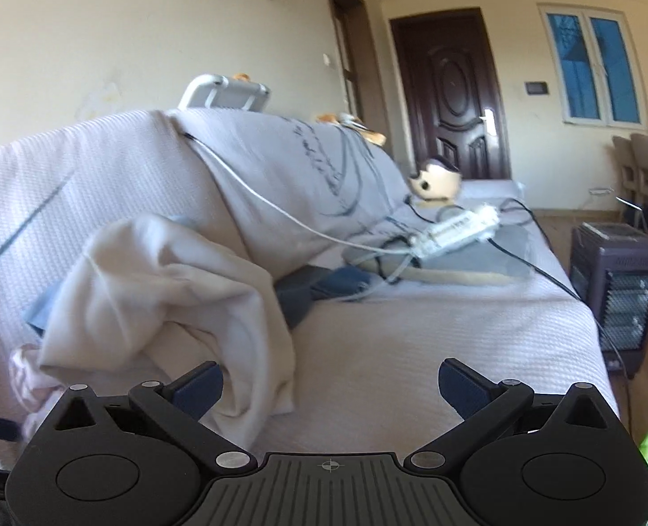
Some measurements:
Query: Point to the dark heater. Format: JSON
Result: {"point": [616, 287]}
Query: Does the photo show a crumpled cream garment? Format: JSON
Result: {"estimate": true}
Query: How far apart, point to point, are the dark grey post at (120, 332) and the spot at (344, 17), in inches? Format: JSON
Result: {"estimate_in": null}
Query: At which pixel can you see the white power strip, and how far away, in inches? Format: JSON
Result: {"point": [459, 229], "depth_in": 22.6}
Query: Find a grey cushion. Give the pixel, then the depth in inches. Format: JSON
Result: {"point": [464, 265], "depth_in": 22.0}
